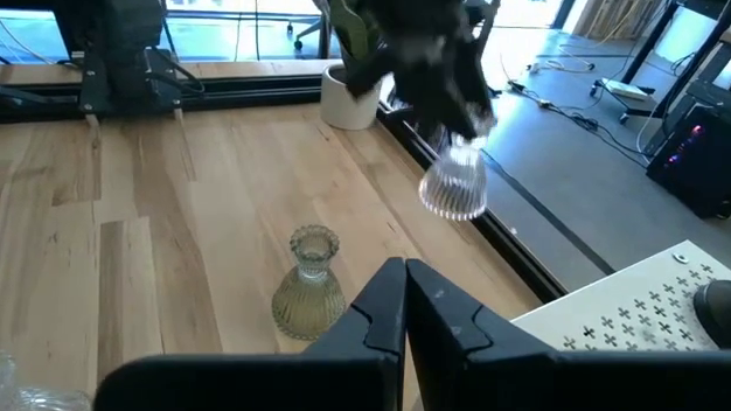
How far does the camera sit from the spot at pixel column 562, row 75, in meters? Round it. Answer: 3.7 metres
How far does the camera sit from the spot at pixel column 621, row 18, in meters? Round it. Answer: 4.7 metres
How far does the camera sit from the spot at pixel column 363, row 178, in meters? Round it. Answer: 0.5 metres
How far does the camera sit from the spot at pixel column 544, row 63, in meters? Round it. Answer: 3.8 metres
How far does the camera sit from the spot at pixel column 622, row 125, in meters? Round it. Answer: 3.0 metres
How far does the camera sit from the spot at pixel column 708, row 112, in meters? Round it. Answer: 2.1 metres
